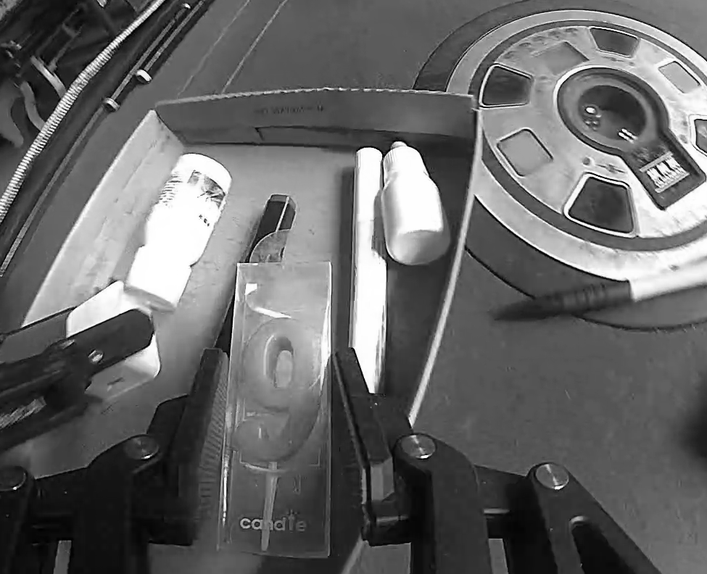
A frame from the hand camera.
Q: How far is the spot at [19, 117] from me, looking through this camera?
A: The range from the camera to the spot at [19, 117] is 184.8 cm.
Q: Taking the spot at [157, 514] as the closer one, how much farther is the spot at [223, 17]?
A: Relative to the spot at [157, 514], the spot at [223, 17] is further back by 28.8 cm.
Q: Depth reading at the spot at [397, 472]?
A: The spot at [397, 472] has a depth from the camera of 8.1 cm.
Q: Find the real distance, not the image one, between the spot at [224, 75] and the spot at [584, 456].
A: The real-world distance between the spot at [224, 75] and the spot at [584, 456] is approximately 33.2 cm.
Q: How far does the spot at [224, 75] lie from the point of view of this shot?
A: The depth of the spot at [224, 75] is 30.3 cm.
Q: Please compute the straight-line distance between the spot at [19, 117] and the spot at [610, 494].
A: The 3D distance between the spot at [19, 117] and the spot at [610, 494] comes to 278.6 cm.
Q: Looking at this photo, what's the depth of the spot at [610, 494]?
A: In camera coordinates, the spot at [610, 494] has a depth of 13.4 cm.
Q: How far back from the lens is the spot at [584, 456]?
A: From the lens, the spot at [584, 456] is about 14.4 cm away.
